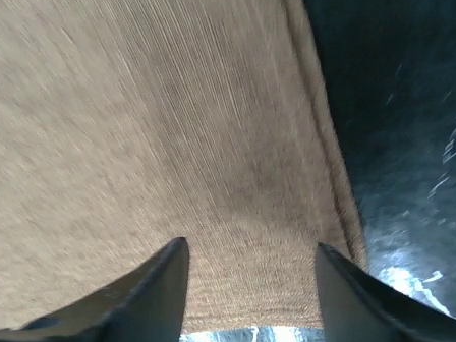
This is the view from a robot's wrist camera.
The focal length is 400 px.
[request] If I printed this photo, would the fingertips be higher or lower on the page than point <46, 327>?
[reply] higher
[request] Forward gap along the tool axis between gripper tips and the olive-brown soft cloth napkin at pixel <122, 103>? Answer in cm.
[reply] 4.4 centimeters
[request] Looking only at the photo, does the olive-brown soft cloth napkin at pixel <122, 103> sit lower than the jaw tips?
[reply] no
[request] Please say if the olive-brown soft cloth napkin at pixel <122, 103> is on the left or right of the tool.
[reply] left
